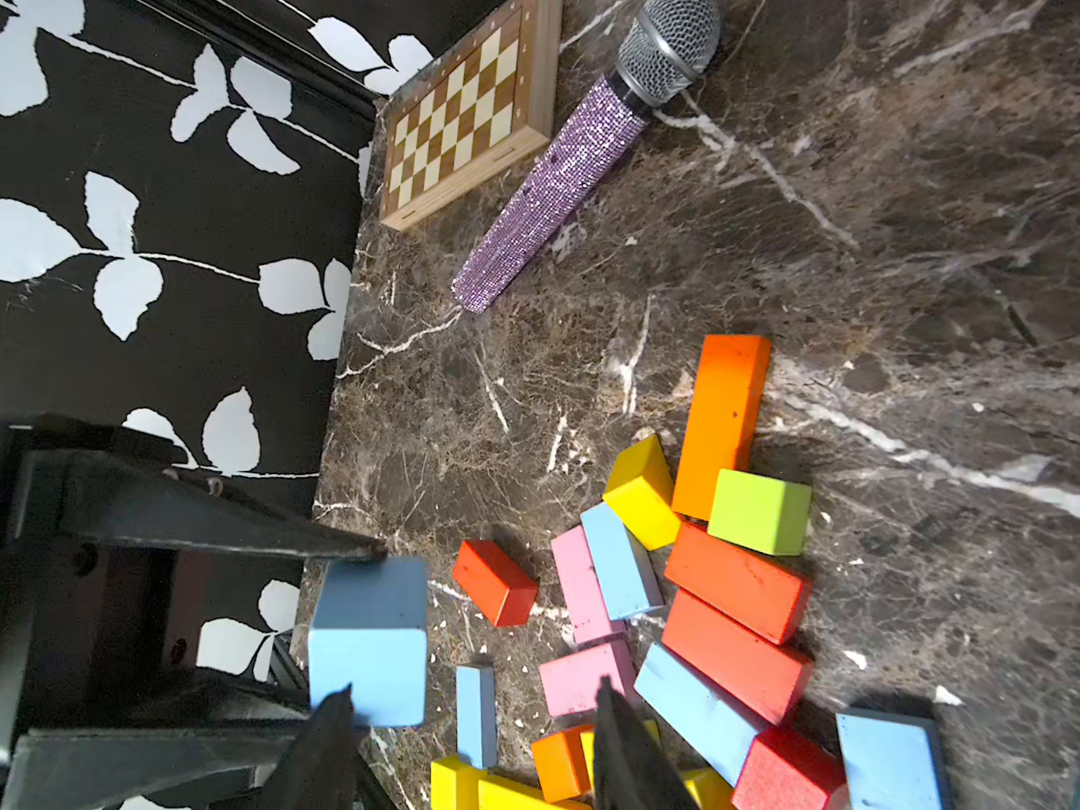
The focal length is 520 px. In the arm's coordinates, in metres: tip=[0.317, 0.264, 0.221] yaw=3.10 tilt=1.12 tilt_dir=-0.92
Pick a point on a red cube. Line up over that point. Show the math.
Red cube: at (789, 797)
Spot straight below the gripper: (869, 645)
Offset right in the picture ≈ -0.029 m
Offset up in the picture ≈ -0.053 m
Picture right, in the arm's axes = (cos(yaw), sin(yaw)) = (cos(3.10), sin(3.10)) = (-0.999, 0.042)
Picture up, in the arm's axes = (-sin(yaw), cos(yaw)) = (-0.042, -0.999)
Move = offset right × picture right + offset up × picture up = -0.029 × (-0.999, 0.042) + (-0.053) × (-0.042, -0.999) = (0.031, 0.052) m
New position = tip + move = (0.317, 0.264) + (0.031, 0.052) = (0.348, 0.316) m
Length of the move = √(0.031² + 0.052²) = 0.061 m
Lined up before the move (within 0.02 m)? 0.061 ≥ 0.02, so no
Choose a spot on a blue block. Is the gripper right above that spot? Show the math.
Blue block: at (367, 633)
Spot straight below the gripper: (869, 645)
Offset right in the picture ≈ -0.036 m
Offset up in the picture ≈ 0.010 m
Picture right, in the arm's axes = (cos(yaw), sin(yaw)) = (cos(3.10), sin(3.10)) = (-0.999, 0.042)
Picture up, in the arm's axes = (-sin(yaw), cos(yaw)) = (-0.042, -0.999)
Move = offset right × picture right + offset up × picture up = -0.036 × (-0.999, 0.042) + 0.010 × (-0.042, -0.999) = (0.036, -0.012) m
New position = tip + move = (0.317, 0.264) + (0.036, -0.012) = (0.353, 0.252) m
Length of the move = √(0.036² + (-0.012)²) = 0.038 m
Lined up (within 0.02 m)? 0.038 ≥ 0.02, so no
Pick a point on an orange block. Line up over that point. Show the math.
Orange block: at (737, 356)
Spot straight below the gripper: (869, 645)
Offset right in the picture ≈ -0.026 m
Offset up in the picture ≈ 0.124 m
Picture right, in the arm's axes = (cos(yaw), sin(yaw)) = (cos(3.10), sin(3.10)) = (-0.999, 0.042)
Picture up, in the arm's axes = (-sin(yaw), cos(yaw)) = (-0.042, -0.999)
Move = offset right × picture right + offset up × picture up = -0.026 × (-0.999, 0.042) + 0.124 × (-0.042, -0.999) = (0.021, -0.125) m
New position = tip + move = (0.317, 0.264) + (0.021, -0.125) = (0.338, 0.139) m
Length of the move = √(0.021² + (-0.125)²) = 0.127 m
Lined up before the move (within 0.02 m)? 0.127 ≥ 0.02, so no
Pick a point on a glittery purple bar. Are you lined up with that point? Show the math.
Glittery purple bar: at (598, 134)
Spot straight below the gripper: (869, 645)
Offset right in the picture ≈ -0.077 m
Offset up in the picture ≈ 0.275 m
Picture right, in the arm's axes = (cos(yaw), sin(yaw)) = (cos(3.10), sin(3.10)) = (-0.999, 0.042)
Picture up, in the arm's axes = (-sin(yaw), cos(yaw)) = (-0.042, -0.999)
Move = offset right × picture right + offset up × picture up = -0.077 × (-0.999, 0.042) + 0.275 × (-0.042, -0.999) = (0.065, -0.278) m
New position = tip + move = (0.317, 0.264) + (0.065, -0.278) = (0.382, -0.014) m
Length of the move = √(0.065² + (-0.278)²) = 0.285 m
Lined up (within 0.02 m)? 0.285 ≥ 0.02, so no
